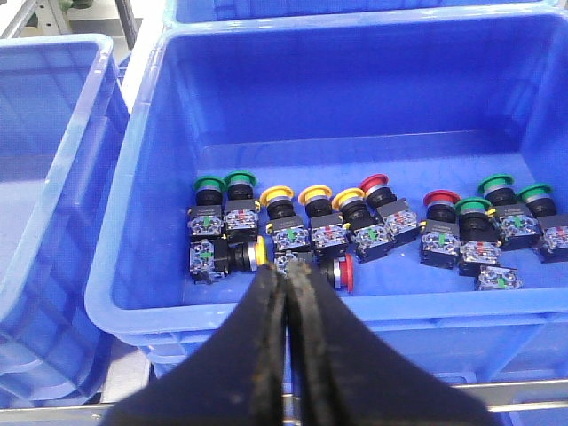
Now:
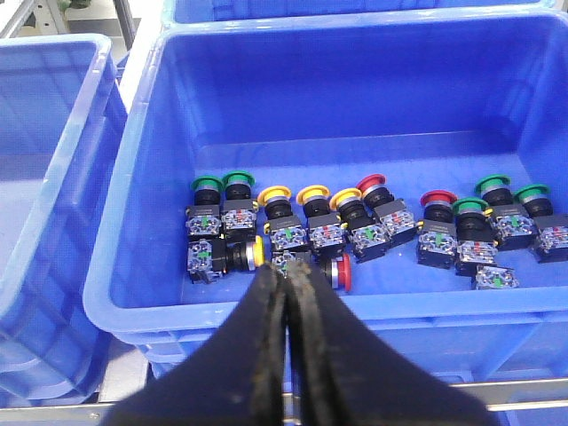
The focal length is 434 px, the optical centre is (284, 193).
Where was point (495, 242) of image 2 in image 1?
[499, 242]
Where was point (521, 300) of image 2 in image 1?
[525, 301]
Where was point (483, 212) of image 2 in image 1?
[486, 212]
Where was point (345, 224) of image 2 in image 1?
[348, 225]
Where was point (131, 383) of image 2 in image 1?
[133, 384]
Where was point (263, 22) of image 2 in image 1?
[265, 22]
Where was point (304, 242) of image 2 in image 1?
[307, 243]
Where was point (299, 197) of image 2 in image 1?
[301, 197]
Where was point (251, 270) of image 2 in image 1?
[253, 270]
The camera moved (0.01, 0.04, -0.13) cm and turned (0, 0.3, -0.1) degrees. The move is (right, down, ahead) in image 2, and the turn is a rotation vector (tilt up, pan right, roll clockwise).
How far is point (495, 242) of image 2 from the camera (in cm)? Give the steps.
Match in image 1: (499, 242)
Lens distortion: small
Without the rotation = (499, 242) rotated by (0, -0.3, 0.1) degrees = (496, 242)
Disparity in x = 496 - 495 = 1 px, too small to triangulate
Depth: about 44.1 cm
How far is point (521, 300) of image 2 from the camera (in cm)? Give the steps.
Match in image 1: (525, 301)
Lens distortion: small
Without the rotation = (525, 301) rotated by (0, -0.3, 0.1) degrees = (522, 301)
Disparity in x = 522 - 521 = 1 px, too small to triangulate
Depth: about 25.2 cm
